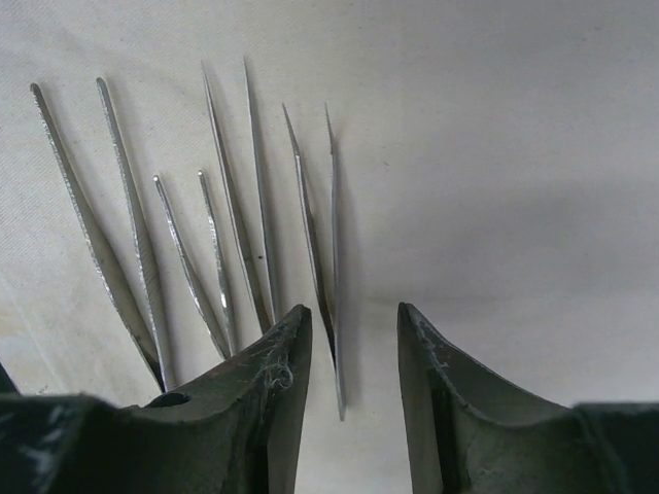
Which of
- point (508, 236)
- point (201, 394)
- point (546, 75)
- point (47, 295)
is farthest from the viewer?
point (47, 295)

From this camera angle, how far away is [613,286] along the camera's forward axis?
0.487 ft

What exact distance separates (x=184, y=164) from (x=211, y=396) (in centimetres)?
8.8

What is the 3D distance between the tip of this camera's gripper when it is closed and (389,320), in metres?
0.020

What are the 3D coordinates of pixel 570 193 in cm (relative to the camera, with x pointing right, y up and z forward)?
(7.7, 1.7, 13.6)

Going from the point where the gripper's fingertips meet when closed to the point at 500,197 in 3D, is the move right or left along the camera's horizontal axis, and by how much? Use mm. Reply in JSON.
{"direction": "right", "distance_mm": 46}

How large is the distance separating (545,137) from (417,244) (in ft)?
0.169

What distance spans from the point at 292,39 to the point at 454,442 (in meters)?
0.110

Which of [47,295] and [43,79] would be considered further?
[47,295]

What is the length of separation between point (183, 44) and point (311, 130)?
1.65 inches

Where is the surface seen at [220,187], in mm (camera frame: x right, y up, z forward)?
(-34, 19, 146)

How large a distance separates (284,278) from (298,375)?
0.166 feet

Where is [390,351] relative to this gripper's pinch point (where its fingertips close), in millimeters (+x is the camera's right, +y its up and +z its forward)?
(15, -18, 19)

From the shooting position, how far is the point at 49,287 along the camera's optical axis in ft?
0.541

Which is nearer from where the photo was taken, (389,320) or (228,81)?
(228,81)

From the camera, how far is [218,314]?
0.167 m

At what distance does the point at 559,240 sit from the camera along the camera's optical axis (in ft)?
0.469

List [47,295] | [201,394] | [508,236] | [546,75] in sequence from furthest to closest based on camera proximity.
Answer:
[47,295]
[508,236]
[546,75]
[201,394]

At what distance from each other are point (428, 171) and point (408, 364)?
0.194 ft

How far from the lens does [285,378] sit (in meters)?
0.096

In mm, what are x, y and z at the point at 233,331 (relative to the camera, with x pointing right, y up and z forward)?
(-35, -32, 168)

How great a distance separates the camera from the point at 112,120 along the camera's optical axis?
0.139 metres

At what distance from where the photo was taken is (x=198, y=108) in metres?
0.135

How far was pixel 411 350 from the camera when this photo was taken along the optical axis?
0.110 m

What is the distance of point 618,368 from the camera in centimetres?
16.4

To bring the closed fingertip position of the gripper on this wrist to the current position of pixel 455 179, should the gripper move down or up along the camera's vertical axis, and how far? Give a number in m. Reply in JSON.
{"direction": "up", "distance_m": 0.043}

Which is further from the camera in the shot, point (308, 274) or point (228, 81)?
point (308, 274)
